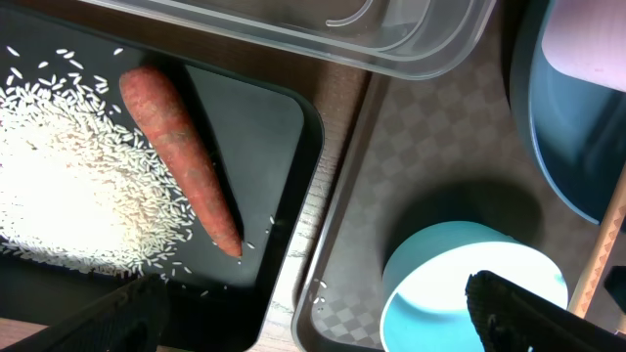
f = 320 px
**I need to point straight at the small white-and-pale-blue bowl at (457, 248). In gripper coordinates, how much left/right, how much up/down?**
Right: 8.1 centimeters, down: 4.4 centimeters

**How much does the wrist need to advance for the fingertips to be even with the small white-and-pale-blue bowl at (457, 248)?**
7.3 centimeters

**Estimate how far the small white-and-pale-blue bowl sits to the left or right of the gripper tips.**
Right: 8.1 centimeters

